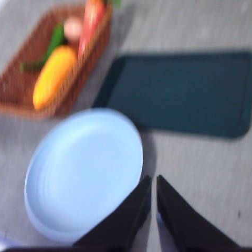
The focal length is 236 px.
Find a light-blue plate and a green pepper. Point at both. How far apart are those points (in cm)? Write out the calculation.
Light-blue plate: at (83, 171), depth ≈ 37.8 cm
Green pepper: at (51, 45), depth ≈ 51.4 cm
Difference across the image ≈ 26.9 cm
Depth difference = 51.4 − 37.8 = 13.6 cm
Total distance = √(difference across the image² + depth difference²) = √(26.9² + 13.6²) = 30.1 cm
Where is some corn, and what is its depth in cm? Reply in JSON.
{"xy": [53, 77], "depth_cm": 42.3}
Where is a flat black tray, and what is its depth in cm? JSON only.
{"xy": [185, 92], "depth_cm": 37.7}
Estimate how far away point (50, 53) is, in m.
0.502
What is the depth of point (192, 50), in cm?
41.9
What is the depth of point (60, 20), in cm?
55.9
